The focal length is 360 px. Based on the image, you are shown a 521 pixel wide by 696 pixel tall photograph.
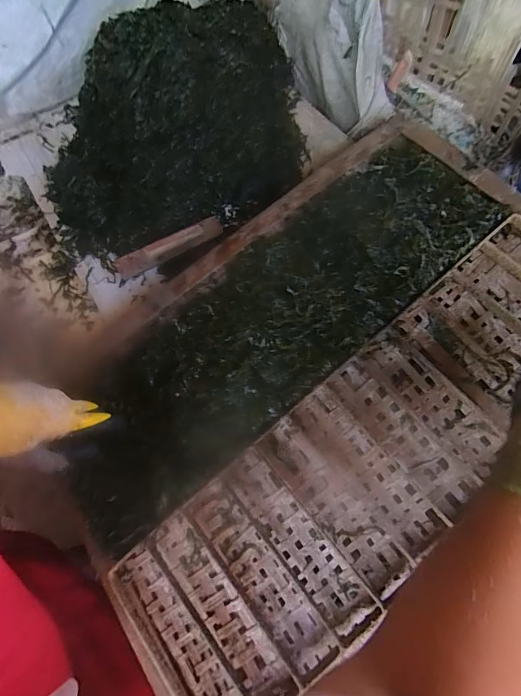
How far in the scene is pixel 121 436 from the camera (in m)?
0.49

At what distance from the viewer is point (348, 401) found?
0.48 meters

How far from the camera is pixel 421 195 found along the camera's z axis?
52.7 centimetres

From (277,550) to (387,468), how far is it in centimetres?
17.1

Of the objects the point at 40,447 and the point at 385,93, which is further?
the point at 385,93

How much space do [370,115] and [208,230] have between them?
0.37m

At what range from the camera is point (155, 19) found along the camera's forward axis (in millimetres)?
602

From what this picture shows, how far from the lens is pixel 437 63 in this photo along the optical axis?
631 millimetres

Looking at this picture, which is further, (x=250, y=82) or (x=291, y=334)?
(x=250, y=82)

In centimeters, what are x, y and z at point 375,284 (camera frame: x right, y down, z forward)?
(15.9, -8.8, 49.6)

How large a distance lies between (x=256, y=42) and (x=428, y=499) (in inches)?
33.56

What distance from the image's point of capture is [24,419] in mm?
333

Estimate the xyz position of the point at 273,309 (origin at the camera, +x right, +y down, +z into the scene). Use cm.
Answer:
(1.8, -5.5, 50.3)

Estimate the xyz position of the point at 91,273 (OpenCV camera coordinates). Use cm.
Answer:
(-30.7, -13.5, 63.2)

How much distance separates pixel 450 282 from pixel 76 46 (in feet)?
2.89

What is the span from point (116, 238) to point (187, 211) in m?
0.14

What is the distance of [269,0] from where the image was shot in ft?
2.17

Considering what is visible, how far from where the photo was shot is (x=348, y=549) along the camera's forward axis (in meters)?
0.44

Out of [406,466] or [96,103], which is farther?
[96,103]

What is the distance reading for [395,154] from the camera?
1.879 ft

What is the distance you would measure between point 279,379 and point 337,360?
0.08 m

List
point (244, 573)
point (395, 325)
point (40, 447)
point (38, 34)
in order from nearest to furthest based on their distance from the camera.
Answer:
1. point (40, 447)
2. point (244, 573)
3. point (395, 325)
4. point (38, 34)

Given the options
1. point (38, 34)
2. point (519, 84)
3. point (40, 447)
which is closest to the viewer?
point (40, 447)
